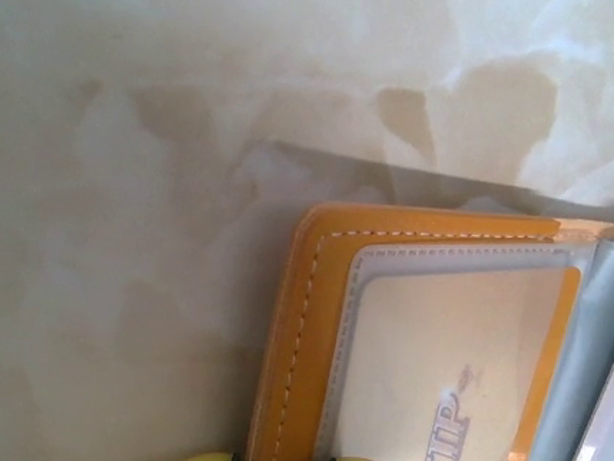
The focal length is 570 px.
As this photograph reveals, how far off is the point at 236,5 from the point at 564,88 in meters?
0.065

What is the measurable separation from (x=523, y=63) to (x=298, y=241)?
0.052m

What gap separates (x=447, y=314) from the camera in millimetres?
95

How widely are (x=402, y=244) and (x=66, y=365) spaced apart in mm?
51

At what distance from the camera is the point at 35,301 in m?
0.069

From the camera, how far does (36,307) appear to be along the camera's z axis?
0.070 metres

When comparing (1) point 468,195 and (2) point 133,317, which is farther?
(1) point 468,195

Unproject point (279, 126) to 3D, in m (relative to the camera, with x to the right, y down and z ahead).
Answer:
(-0.004, -0.014, 0.080)

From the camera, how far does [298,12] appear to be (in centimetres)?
7.6

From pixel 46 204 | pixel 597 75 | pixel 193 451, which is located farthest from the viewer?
pixel 597 75

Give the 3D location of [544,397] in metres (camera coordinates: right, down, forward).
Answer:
(0.049, 0.034, 0.115)

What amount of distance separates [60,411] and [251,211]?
0.039 meters

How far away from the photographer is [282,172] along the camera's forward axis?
82 millimetres

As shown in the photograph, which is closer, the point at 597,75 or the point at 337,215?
the point at 337,215

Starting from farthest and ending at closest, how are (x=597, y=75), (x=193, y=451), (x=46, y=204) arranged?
1. (x=597, y=75)
2. (x=193, y=451)
3. (x=46, y=204)

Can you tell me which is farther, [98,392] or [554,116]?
[554,116]

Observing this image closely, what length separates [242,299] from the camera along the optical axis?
8.5 centimetres

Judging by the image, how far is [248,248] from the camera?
83mm

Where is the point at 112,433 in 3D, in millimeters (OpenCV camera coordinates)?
(-29, 30, 80)

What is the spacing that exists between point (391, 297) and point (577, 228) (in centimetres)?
4.5

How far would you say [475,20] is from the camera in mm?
92

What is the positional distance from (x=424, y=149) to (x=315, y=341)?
36 mm

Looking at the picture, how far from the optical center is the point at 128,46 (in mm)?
67
